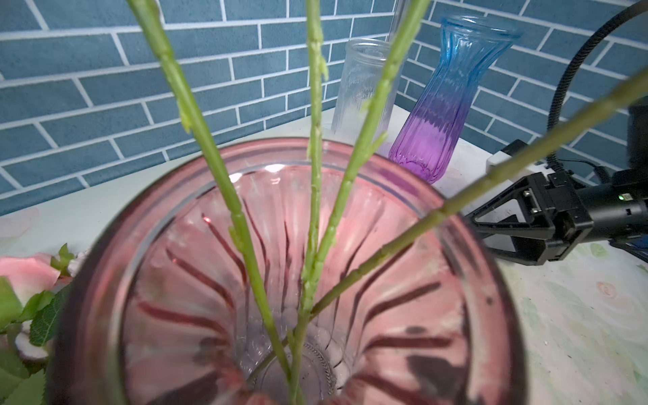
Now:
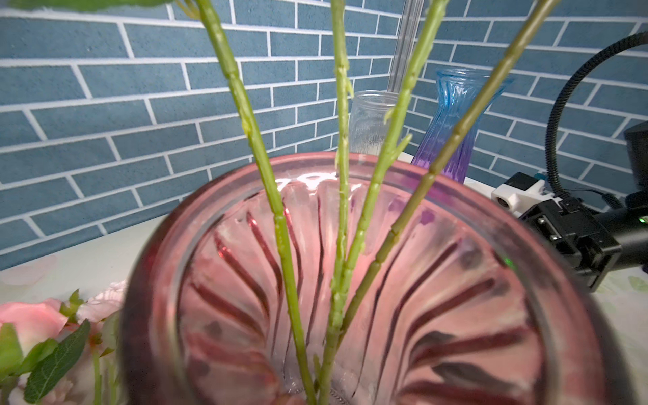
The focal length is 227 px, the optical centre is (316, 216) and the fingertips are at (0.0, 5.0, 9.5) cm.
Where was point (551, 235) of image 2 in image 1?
[532, 208]
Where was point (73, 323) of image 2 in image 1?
[67, 276]
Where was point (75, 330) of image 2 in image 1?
[69, 283]
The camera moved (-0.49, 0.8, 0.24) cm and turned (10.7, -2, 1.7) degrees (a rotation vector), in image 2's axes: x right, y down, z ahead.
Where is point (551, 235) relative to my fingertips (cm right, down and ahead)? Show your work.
Match in image 1: (532, 208)
Lens distortion: small
Corrected for the turn = (532, 208) rotated by (-10.7, 2, -1.7) degrees = (550, 244)
Disparity in y = 244 - 235 = 9 px, too small to triangulate
Estimated depth ≈ 22.2 cm
Right of the camera ≈ 23.1 cm
Down from the camera ≈ 1.6 cm
From the fingertips = (right, down, depth) - fingertips = (23.1, 1.6, 22.2) - (0.0, 5.0, 9.5) = (23.1, -3.4, 12.7) cm
Between the fingers? no
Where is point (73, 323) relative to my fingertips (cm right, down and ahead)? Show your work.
Match in image 1: (67, 276)
Lens distortion: small
Corrected for the turn = (67, 276) rotated by (-10.7, 2, -1.7) degrees = (69, 329)
Disparity in y = 329 - 323 = 6 px, too small to triangulate
Estimated depth ≈ 21.6 cm
Right of the camera ≈ -23.3 cm
Down from the camera ≈ 9.5 cm
From the fingertips = (right, down, depth) - fingertips = (-23.3, 9.5, 21.6) - (0.0, 5.0, 9.5) = (-23.3, 4.5, 12.1) cm
Between the fingers? no
